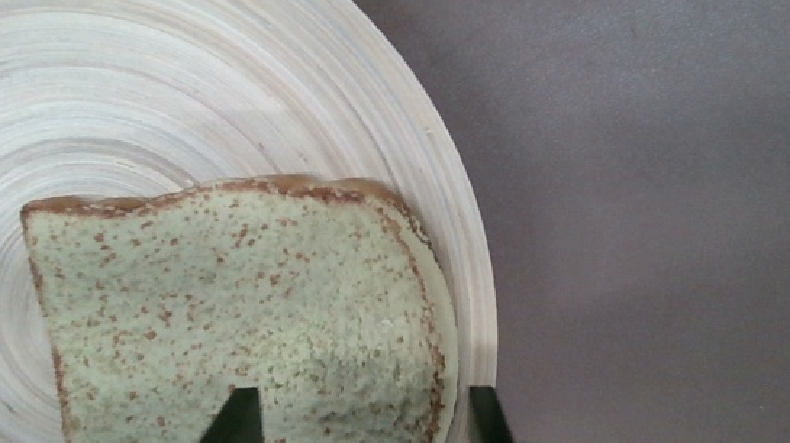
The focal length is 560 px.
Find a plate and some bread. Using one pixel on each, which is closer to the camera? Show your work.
Plate: pixel (134, 45), depth ≈ 18.3 cm
Bread: pixel (299, 288), depth ≈ 16.1 cm
Compare the depths: 16.1 < 18.3
Closer: bread
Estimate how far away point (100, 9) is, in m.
0.179
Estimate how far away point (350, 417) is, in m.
0.168
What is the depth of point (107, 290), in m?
0.166
